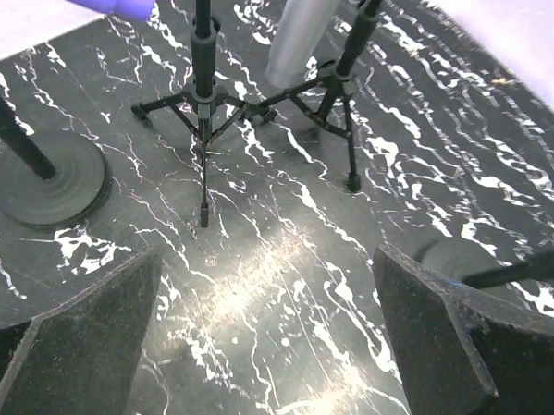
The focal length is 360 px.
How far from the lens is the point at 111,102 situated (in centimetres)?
41.4

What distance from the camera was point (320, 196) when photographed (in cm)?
41.3

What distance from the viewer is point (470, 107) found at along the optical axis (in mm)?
498

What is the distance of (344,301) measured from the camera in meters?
0.38

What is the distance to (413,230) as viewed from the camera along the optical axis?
0.42 metres

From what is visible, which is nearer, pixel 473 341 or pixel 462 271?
pixel 473 341

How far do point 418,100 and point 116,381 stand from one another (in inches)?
19.35

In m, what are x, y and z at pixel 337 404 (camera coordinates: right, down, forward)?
(0.057, 0.186, 0.338)

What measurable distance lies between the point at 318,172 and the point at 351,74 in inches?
4.52

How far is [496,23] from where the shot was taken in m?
0.54

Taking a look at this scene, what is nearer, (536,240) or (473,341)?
(473,341)

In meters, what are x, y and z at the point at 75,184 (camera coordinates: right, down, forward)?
(-0.201, -0.023, 0.356)

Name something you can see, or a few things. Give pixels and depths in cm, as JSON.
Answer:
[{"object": "tripod stands", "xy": [204, 124], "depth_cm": 33.3}]

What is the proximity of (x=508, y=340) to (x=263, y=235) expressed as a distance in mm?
324

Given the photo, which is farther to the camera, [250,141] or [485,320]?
[250,141]

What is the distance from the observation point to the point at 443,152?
46.3cm

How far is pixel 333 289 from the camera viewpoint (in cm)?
37.7

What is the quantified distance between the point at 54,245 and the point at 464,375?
373 millimetres
